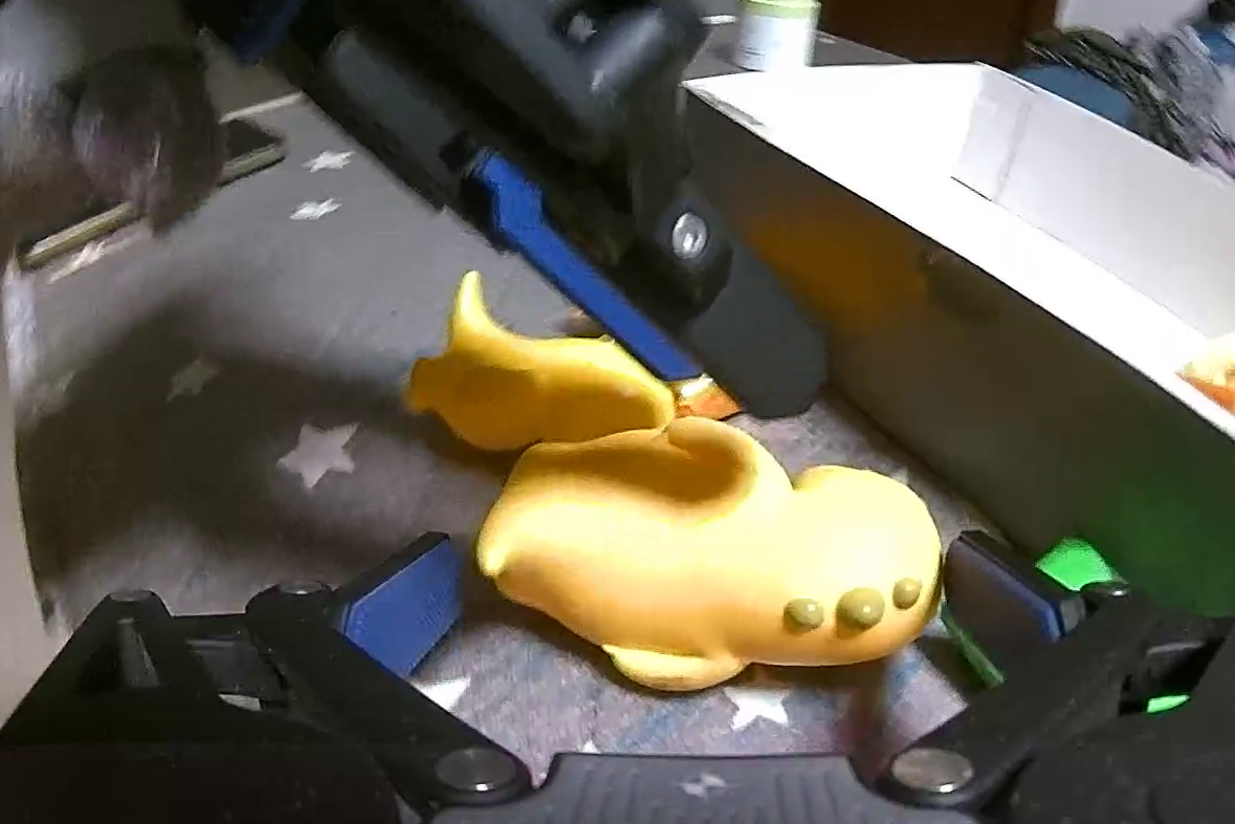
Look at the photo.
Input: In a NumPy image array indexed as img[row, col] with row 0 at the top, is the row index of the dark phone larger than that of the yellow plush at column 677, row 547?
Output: no
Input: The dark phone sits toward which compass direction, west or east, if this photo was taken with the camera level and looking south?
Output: east
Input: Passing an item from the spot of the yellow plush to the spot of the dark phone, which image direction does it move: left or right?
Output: left
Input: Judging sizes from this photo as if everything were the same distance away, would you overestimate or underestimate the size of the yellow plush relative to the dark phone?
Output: overestimate
